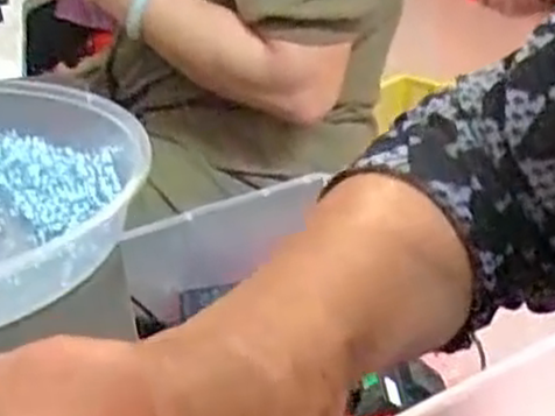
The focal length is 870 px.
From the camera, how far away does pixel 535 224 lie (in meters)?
0.32

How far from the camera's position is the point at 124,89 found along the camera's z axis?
3.243 ft

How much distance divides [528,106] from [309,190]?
49.4cm

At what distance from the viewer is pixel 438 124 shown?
0.34 metres

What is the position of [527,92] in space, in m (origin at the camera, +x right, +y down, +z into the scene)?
(0.086, -0.039, 0.304)

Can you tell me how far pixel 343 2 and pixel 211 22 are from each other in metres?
0.12

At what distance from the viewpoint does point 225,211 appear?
754 mm

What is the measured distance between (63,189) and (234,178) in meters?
0.51

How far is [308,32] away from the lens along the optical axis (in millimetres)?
799

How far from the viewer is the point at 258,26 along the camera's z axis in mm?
783

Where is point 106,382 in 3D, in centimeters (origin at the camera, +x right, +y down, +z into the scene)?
(-2.9, 2.9, 14.4)

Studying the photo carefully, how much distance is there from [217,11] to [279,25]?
0.06 metres

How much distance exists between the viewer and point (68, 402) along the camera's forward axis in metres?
0.14

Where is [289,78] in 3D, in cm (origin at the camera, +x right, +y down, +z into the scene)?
(1.1, -12.0, 82.0)

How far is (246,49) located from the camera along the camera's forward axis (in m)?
0.80

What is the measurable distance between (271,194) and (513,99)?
1.494 ft

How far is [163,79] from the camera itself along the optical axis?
3.124ft

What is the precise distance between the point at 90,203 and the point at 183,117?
0.54 m
